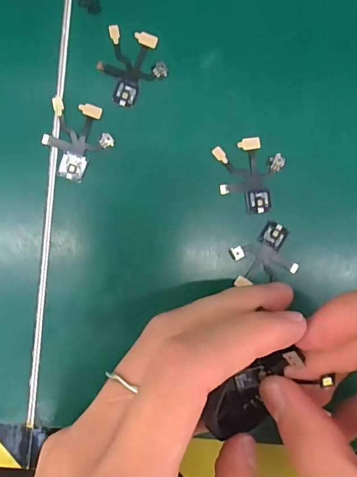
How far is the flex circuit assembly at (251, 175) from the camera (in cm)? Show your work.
Edge pixels: (251, 136), (251, 214)
True size: about 3.6 cm
Size in the image = 214 - 136 = 78 px
Focal length: about 430 px
Depth = focal length * true size / size in the image = 430 * 3.6 / 78 = 19.8 cm
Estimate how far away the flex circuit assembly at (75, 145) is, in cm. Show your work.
Edge pixels: (79, 104), (79, 181)
True size: about 3.6 cm
Size in the image = 181 - 104 = 77 px
Depth = focal length * true size / size in the image = 430 * 3.6 / 77 = 20.1 cm
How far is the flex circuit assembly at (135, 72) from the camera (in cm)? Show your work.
Edge pixels: (117, 25), (117, 105)
True size: about 3.7 cm
Size in the image = 105 - 25 = 80 px
Depth = focal length * true size / size in the image = 430 * 3.7 / 80 = 19.9 cm
